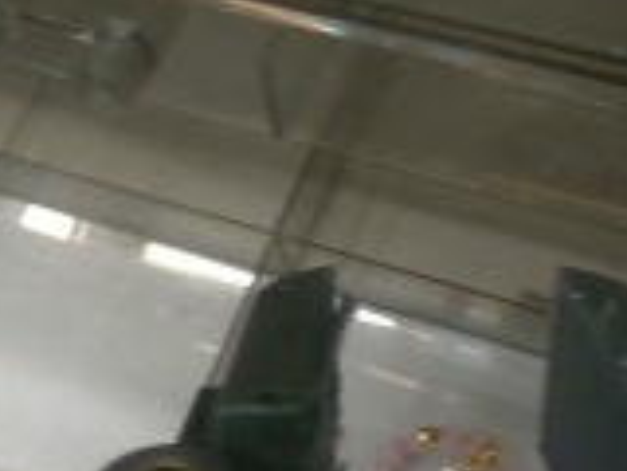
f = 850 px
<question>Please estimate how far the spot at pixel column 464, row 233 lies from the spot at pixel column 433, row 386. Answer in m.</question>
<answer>0.032m</answer>
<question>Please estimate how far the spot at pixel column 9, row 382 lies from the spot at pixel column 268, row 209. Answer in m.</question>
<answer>0.061m</answer>
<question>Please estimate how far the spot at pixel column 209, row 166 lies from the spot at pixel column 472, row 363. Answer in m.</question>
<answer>0.069m</answer>
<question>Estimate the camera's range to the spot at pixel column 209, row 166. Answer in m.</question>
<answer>0.184m</answer>
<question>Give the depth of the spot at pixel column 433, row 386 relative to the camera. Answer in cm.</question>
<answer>15.7cm</answer>
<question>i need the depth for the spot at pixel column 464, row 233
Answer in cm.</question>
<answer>17.0cm</answer>
